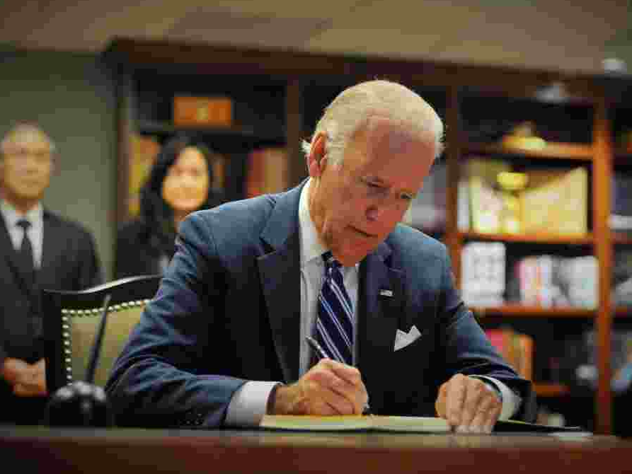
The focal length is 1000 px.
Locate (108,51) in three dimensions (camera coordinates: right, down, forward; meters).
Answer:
(-1.14, -1.02, 5.50)

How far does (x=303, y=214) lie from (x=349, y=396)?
50 centimetres

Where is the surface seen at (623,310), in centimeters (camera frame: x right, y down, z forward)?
(190, 46, 617)

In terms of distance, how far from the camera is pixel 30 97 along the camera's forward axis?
565 cm

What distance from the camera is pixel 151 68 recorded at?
544cm

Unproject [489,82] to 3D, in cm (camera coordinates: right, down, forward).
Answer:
(103, -92, 592)

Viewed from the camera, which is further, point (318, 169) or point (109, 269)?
point (109, 269)

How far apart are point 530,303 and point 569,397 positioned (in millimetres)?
699

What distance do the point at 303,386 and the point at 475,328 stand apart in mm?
547

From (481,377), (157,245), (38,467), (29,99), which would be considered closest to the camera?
(38,467)

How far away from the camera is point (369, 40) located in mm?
5392

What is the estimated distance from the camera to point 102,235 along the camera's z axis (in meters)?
5.71

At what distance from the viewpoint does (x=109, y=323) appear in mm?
2047

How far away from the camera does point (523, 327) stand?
6310 millimetres

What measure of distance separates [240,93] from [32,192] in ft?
6.26

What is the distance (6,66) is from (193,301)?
4378 mm

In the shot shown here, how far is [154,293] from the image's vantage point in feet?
6.93

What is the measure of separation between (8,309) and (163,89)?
2.06m

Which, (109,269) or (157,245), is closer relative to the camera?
(157,245)

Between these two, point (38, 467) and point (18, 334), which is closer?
point (38, 467)

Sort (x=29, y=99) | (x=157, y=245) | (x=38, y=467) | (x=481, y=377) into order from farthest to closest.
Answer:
(x=29, y=99) > (x=157, y=245) > (x=481, y=377) > (x=38, y=467)

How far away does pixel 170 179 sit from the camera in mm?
3841

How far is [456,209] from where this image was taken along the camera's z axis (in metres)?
5.86
